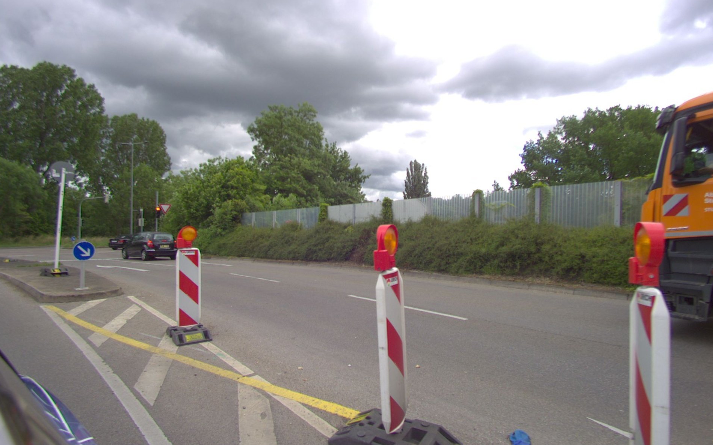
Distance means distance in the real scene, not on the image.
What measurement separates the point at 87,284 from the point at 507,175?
35.0 metres

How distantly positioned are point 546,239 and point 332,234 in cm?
864

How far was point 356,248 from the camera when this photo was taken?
14819mm

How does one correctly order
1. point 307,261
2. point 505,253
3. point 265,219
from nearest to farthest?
point 505,253 < point 307,261 < point 265,219

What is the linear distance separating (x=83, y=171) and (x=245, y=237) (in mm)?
57741

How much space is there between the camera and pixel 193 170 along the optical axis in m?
33.0

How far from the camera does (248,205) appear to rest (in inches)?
936

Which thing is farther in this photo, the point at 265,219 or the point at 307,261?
the point at 265,219

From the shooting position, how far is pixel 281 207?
22082mm

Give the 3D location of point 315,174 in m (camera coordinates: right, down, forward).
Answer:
(-3.67, -4.18, 33.33)

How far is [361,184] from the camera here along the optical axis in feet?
135

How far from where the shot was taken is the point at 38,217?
52628 millimetres

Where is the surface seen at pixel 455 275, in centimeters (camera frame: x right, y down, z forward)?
(283, 147, 1077)

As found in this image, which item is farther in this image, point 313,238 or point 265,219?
point 265,219

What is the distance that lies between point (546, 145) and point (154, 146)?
6852 centimetres

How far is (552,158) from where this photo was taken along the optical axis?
29.1 meters

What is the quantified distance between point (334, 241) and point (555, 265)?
8698 mm

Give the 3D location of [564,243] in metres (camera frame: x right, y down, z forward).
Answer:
(5.28, 0.52, 9.60)

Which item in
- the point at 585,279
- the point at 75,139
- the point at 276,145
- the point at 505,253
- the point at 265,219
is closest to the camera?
the point at 585,279

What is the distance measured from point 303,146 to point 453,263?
2880cm

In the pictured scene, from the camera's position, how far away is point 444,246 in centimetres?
1168

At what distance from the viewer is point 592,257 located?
29.0 ft
